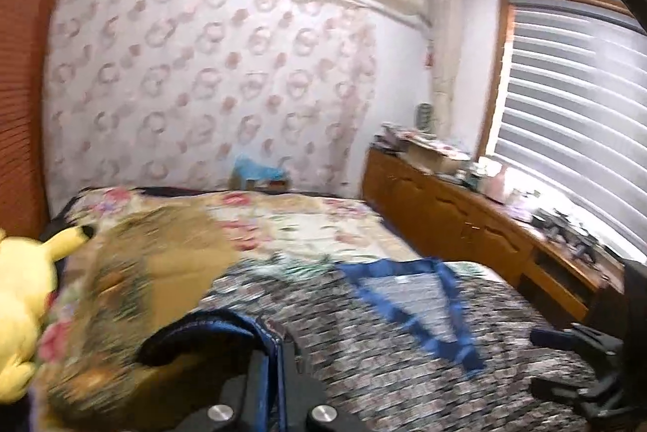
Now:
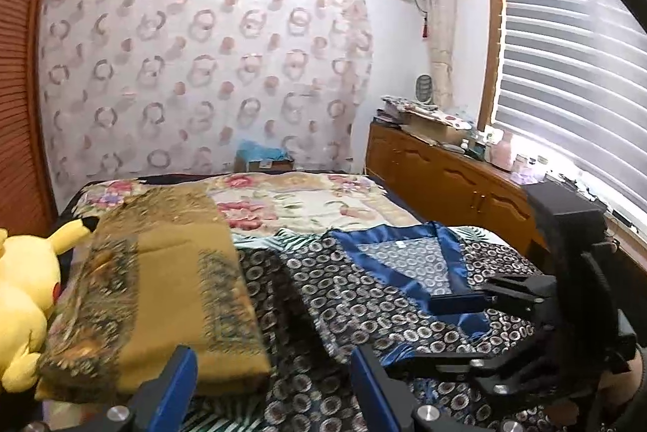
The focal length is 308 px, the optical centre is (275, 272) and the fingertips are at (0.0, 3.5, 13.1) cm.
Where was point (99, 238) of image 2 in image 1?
[105, 256]
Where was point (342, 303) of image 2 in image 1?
[347, 338]
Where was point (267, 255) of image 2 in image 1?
[274, 285]
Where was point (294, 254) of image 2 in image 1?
[300, 286]
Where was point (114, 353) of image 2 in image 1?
[129, 386]
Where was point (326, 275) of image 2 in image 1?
[332, 309]
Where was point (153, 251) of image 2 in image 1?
[164, 277]
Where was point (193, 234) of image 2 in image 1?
[204, 261]
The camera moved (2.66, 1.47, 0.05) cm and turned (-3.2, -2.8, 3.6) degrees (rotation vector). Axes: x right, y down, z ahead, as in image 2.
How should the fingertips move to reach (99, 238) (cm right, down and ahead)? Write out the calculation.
Same point in image 1: (105, 256)
Lens distortion: too large to triangulate
Depth: about 29.7 cm
Right of the camera: about -19.3 cm
Down from the camera: about -3.8 cm
From the fingertips = (right, down, depth) - fingertips = (-19.3, -3.8, 29.7) - (0.0, 3.5, 13.1) = (-19.3, -7.3, 16.6) cm
Is that point where the fingertips would close? no
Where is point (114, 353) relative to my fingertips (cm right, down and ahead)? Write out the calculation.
Same point in image 1: (129, 386)
Lens distortion: too large to triangulate
Depth: about 17.9 cm
Right of the camera: about -10.7 cm
Down from the camera: about 5.4 cm
From the fingertips = (right, down, depth) - fingertips = (-10.7, 5.4, 17.9) - (0.0, 3.5, 13.1) = (-10.7, 1.9, 4.8) cm
Is that point where the fingertips would close? no
